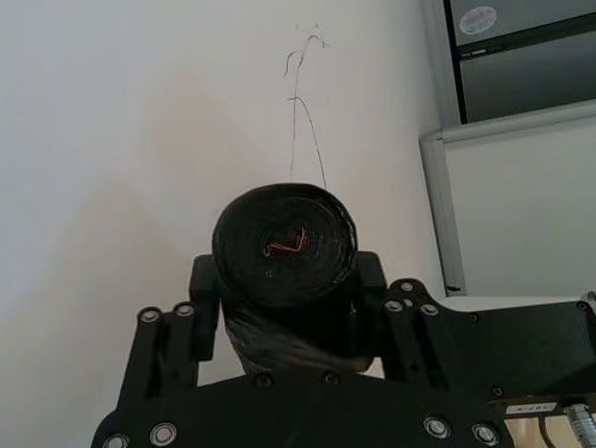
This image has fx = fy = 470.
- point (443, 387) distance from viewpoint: 13.4 centimeters
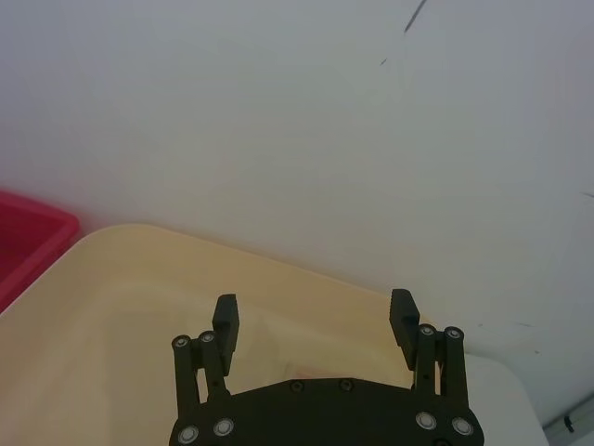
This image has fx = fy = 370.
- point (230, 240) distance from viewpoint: 36.7 centimeters
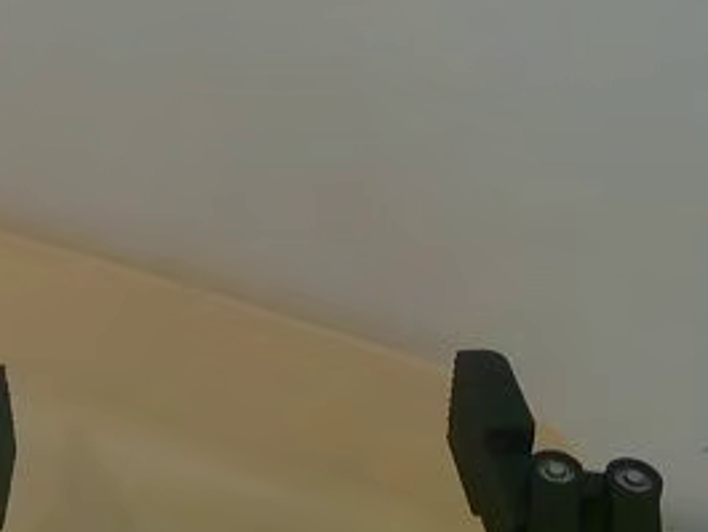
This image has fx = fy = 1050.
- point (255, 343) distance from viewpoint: 35.0 centimeters
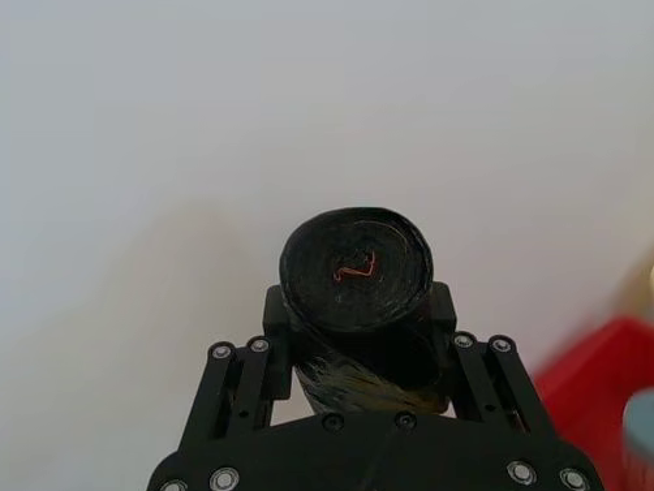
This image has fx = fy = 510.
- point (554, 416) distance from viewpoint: 39.8 centimeters
